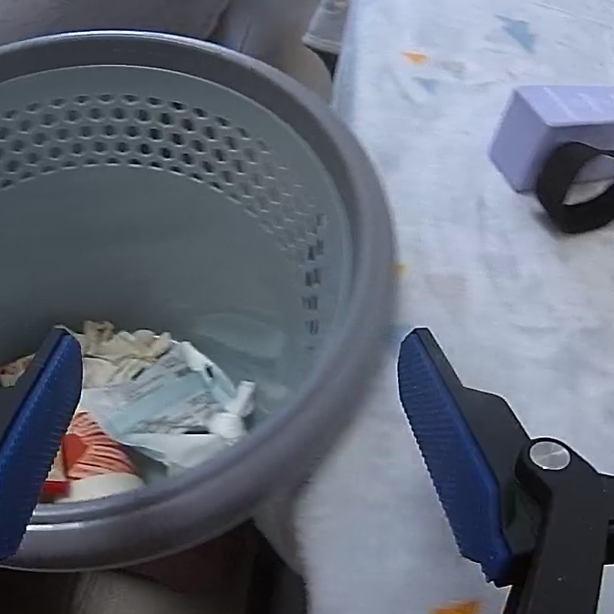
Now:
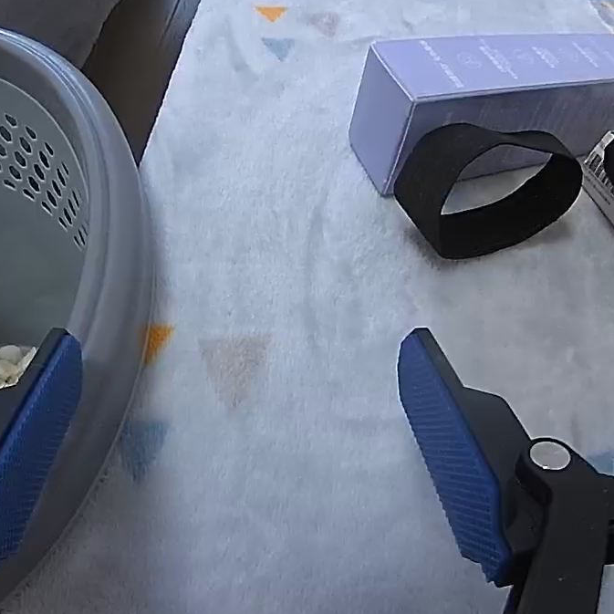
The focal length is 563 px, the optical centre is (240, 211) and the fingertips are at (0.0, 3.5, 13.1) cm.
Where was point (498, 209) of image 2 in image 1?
[595, 203]
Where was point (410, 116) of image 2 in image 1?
[546, 136]
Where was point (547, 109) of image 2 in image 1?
out of view
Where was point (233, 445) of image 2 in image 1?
[456, 340]
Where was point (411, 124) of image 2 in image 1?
[547, 141]
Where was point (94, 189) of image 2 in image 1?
[352, 169]
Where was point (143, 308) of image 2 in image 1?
[392, 249]
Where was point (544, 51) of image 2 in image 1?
out of view
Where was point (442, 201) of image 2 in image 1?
[564, 195]
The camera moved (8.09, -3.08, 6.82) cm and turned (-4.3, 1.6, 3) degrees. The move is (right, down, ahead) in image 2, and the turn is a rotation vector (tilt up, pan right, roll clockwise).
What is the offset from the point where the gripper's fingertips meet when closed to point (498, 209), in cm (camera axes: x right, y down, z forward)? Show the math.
Match in image 1: (595, 203)
Lens distortion: too large to triangulate
Depth ≈ 18.4 cm
Right of the camera ≈ 9.1 cm
Down from the camera ≈ -0.1 cm
Offset = (right, down, depth) - fingertips = (9.1, -0.1, 18.4) - (0.0, 3.5, 13.1) = (9.1, -3.6, 5.3) cm
Between the fingers? no
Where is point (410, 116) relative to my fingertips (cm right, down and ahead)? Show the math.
Match in image 1: (546, 136)
Lens distortion: too large to triangulate
Depth ≈ 16.1 cm
Right of the camera ≈ 5.1 cm
Down from the camera ≈ -2.8 cm
Offset = (right, down, depth) - fingertips = (5.1, -2.8, 16.1) - (0.0, 3.5, 13.1) = (5.1, -6.3, 3.0) cm
Between the fingers? no
